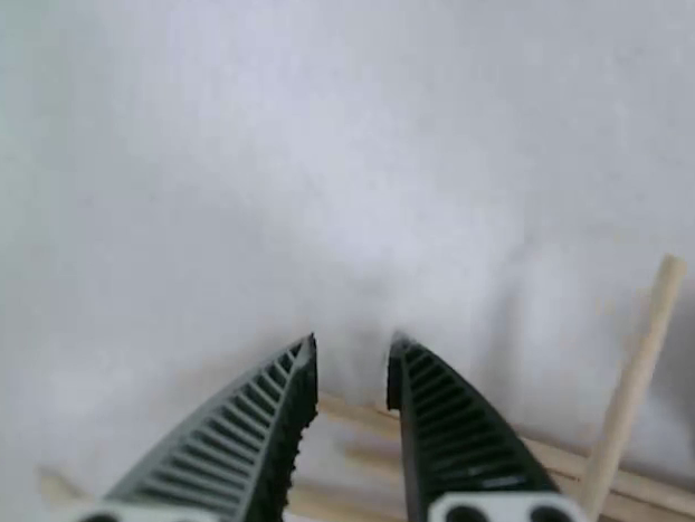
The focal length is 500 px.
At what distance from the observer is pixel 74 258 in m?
0.132

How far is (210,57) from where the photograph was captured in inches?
5.07

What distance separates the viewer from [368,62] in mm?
129

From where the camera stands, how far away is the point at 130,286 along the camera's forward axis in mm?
133

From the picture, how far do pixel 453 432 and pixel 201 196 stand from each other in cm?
8.4

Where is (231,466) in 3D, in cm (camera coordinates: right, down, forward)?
(-2.0, 3.5, 8.6)

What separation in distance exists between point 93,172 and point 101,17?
0.039 meters

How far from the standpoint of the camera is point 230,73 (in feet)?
0.423

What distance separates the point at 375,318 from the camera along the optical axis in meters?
0.136

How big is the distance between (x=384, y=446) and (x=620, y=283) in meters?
0.076

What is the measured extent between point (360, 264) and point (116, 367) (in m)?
0.071

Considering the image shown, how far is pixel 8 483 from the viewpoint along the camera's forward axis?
0.141m

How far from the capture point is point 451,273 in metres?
0.134

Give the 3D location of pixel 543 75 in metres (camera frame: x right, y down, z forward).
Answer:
(0.050, -0.047, 0.130)

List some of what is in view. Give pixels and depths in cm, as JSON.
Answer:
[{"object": "tilted stick", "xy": [630, 385], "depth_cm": 13.5}]
